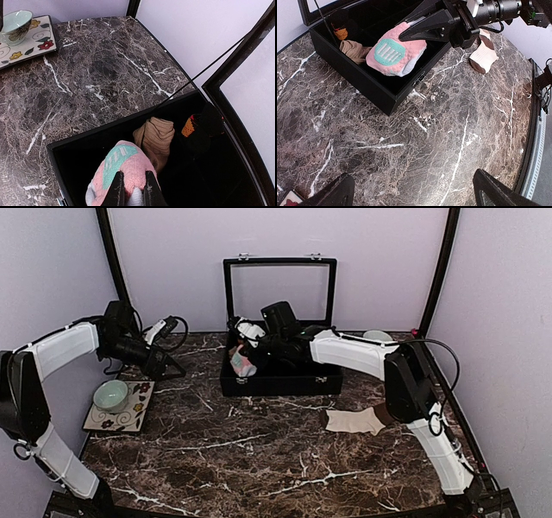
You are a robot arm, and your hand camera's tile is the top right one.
end effector tip to the pink sock @ [395, 53] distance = 183 millimeters.
